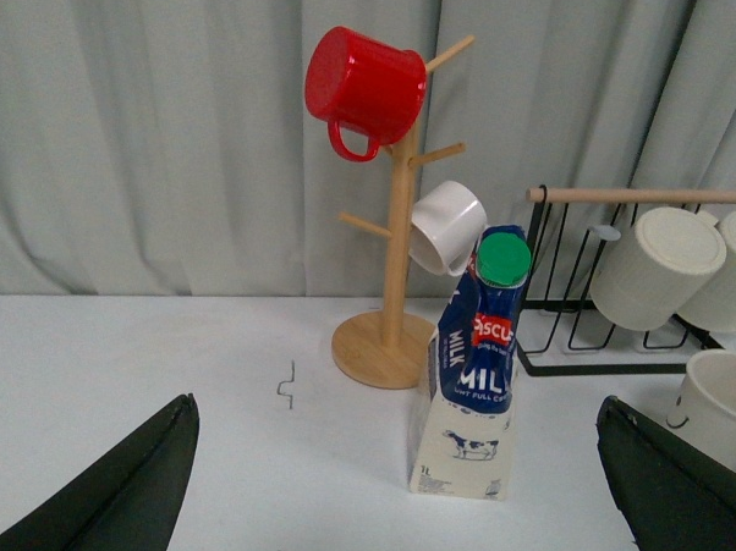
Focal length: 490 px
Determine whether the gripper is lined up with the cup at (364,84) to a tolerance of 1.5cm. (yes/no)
no
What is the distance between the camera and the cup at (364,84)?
33.4cm
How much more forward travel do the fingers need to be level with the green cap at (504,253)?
17.1cm
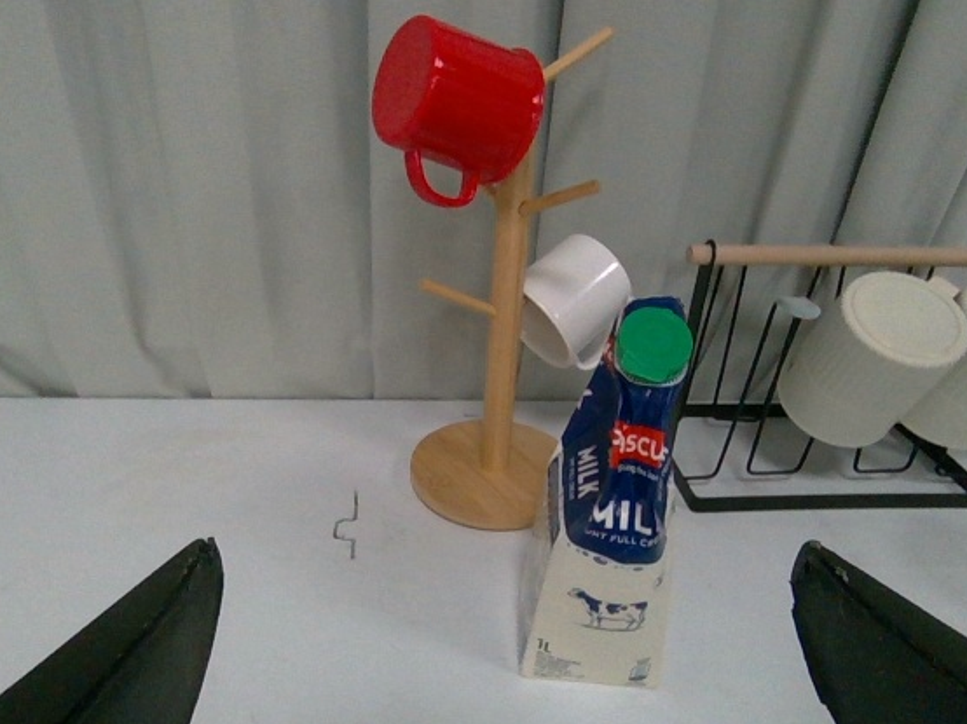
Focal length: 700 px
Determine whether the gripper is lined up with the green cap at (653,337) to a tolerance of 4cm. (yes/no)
no
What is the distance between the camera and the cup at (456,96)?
33.6cm
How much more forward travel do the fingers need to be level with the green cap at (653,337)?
17.4cm
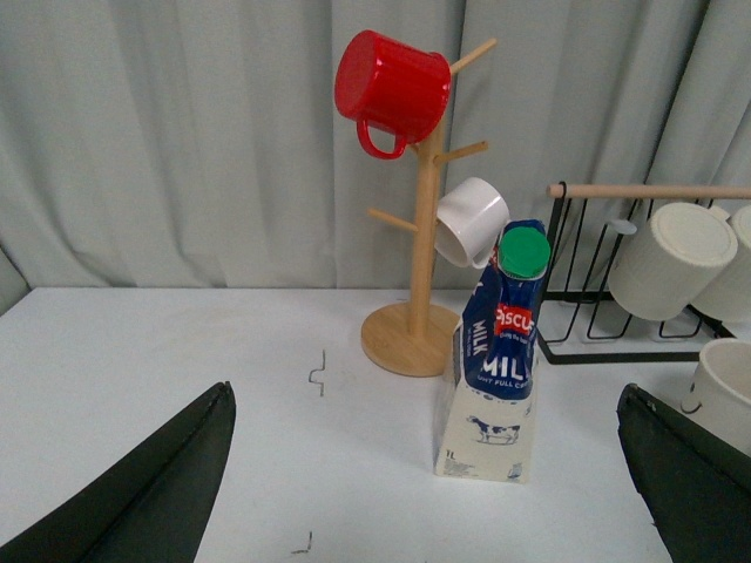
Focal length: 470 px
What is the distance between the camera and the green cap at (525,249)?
27.3cm
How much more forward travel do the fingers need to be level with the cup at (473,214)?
34.5cm
